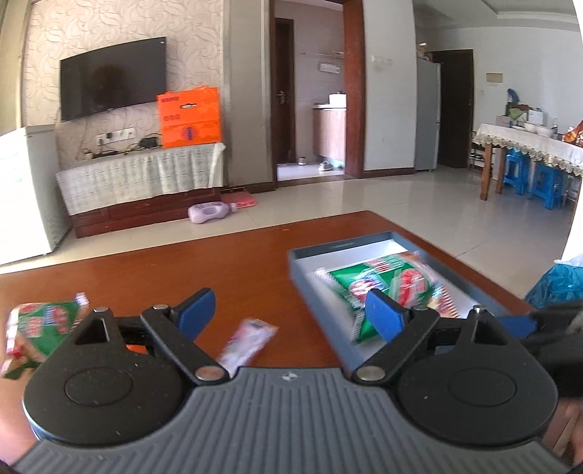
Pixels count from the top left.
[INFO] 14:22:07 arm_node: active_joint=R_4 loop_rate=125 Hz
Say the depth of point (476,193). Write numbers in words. eight feet
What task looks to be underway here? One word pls Sorting
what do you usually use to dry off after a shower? A towel
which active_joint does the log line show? R_4
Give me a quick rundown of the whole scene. A black gripper is over a brown table with a grey bin holding red and green packets, and a few more packets lie on the tabletop. Behind it is a tiled room with a wall-mounted TV, an orange box on a low cabinet, and doorways. On the right there's a table with a white cloth and blue stools.
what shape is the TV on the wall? The TV is a flat rectangle.
